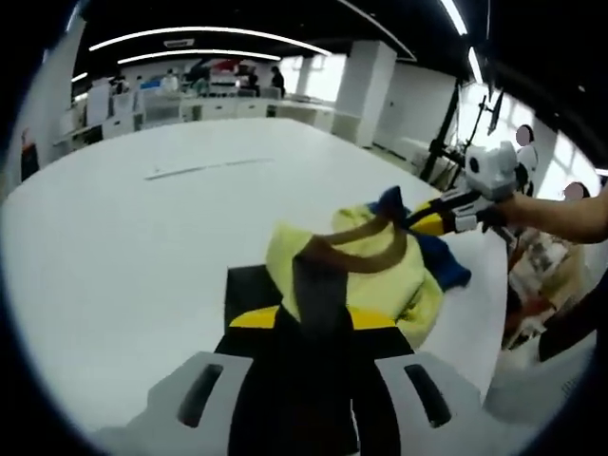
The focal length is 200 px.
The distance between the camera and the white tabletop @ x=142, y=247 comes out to 0.6 ft.
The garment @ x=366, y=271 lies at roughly 0.6 ft from the camera.
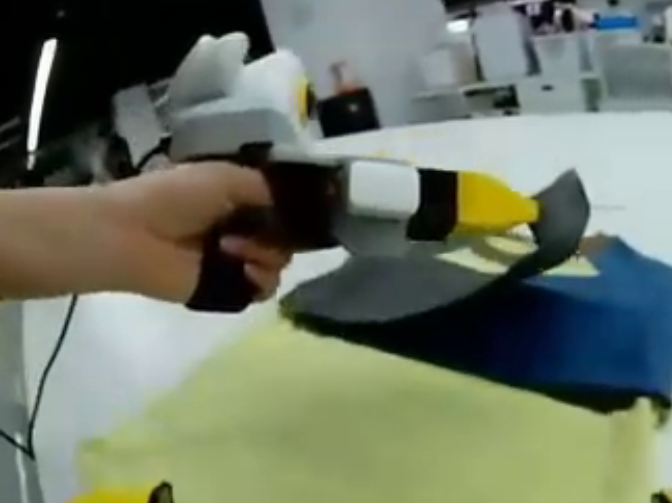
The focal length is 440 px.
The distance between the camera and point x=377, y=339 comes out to 1.1 ft.
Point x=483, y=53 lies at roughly 7.7 ft from the camera.
